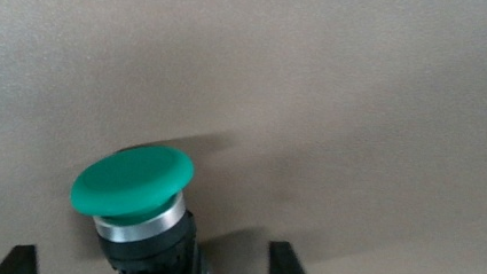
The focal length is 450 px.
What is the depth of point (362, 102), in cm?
14.8
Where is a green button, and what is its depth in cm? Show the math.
Position in the image: (131, 182)
Endpoints: (77, 209), (191, 160)
Size in the image = √((191 − 77)² + (209 − 160)²) = 124 px
True size ≈ 3.7 cm
Depth = focal length × true size / size in the image = 450 × 3.7 / 124 = 13.4 cm
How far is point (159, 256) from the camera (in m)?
0.134
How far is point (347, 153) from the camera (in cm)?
15.2
